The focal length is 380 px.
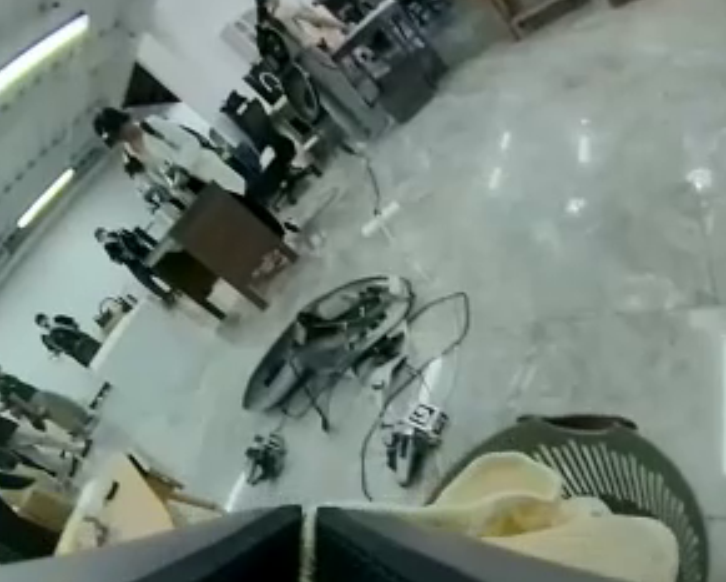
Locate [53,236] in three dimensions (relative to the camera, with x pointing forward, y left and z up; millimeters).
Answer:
(3743, 3735, 752)

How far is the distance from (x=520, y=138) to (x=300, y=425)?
4.828ft

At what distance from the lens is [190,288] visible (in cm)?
265.2

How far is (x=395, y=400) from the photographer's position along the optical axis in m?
1.07

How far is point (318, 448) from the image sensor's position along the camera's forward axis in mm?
1148

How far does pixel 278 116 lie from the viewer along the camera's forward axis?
3775mm

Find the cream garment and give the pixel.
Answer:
(552,520)

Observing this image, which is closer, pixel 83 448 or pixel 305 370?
pixel 305 370

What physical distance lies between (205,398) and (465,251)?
1.71 metres

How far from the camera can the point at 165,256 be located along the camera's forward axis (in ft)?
7.97

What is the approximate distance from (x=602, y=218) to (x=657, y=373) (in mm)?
499

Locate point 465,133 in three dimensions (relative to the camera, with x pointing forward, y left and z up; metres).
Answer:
(1.973, -0.555, 0.840)

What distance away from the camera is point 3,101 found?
8.198 ft

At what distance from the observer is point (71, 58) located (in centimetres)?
302.6

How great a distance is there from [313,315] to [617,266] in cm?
106.6

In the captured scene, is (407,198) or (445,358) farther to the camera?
(407,198)

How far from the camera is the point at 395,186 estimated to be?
2.16 m

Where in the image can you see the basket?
[654,478]

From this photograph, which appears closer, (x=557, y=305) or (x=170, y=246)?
(x=557, y=305)
